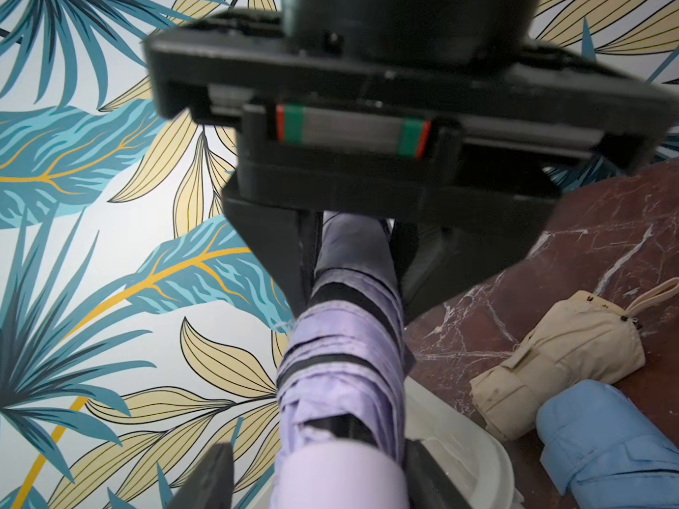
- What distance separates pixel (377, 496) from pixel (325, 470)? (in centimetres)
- Around 1.1 centimetres.
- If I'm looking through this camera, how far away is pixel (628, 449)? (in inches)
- Maybe 9.5 inches.
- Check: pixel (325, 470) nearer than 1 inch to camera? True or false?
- False.
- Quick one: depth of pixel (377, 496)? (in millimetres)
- It's roughly 61 millimetres from the lens.
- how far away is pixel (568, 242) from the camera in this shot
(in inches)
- That's 20.2 inches.
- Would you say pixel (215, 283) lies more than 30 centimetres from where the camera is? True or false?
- True.
